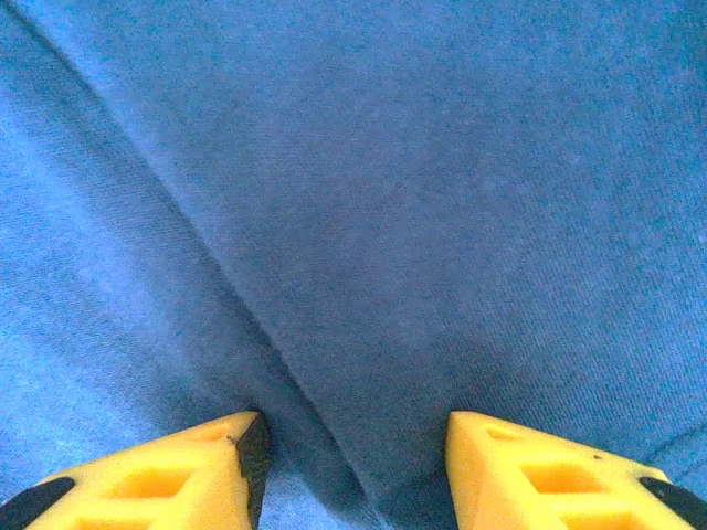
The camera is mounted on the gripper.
> Distance of the spot at pixel (347,325) relative to the spot at pixel (549,262)?
A: 8.5 cm
B: 4.1 cm
C: 36.3 cm
D: 17.6 cm
B
> in the picture how much farther away the spot at pixel (282,395) is than the spot at pixel (151,490)
A: 3.3 cm
B: 2.1 cm
B
> How far back from the lens is the spot at pixel (616,203)?
A: 4.0 cm
B: 5.7 cm
C: 11.5 cm
D: 8.1 cm
D
> Calculate the distance from the spot at pixel (151,490) to the spot at pixel (616,203).
A: 9.7 cm
B: 14.5 cm
A
> the camera and the spot at pixel (146,229) less than 10 cm apart?
A: No
B: Yes
B
> Camera distance of the spot at pixel (549,262)?
A: 5.2 cm
B: 3.2 cm
C: 8.4 cm
C
> what depth is the spot at pixel (347,325) at
A: 63.7 cm
B: 8.6 cm
C: 32.6 cm
D: 16.7 cm
B
> Is the separation between the spot at pixel (408,508) and the camera under 5 cm?
A: No
B: Yes
A
